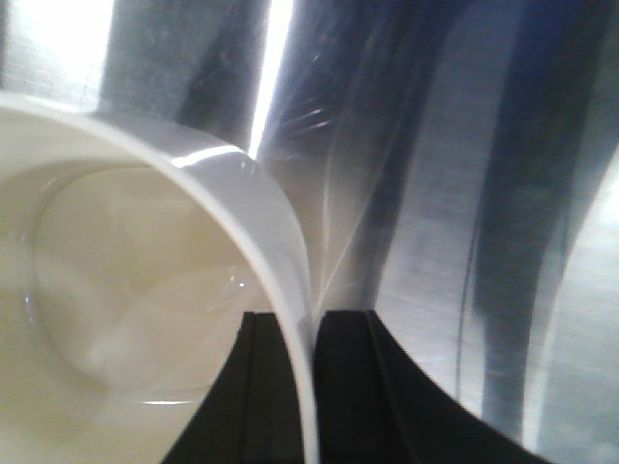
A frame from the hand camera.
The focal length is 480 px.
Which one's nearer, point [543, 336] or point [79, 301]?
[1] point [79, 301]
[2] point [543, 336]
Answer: [1]
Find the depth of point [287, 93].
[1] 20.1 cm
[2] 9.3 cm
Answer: [1]
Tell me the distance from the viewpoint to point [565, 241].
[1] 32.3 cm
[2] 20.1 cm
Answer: [2]
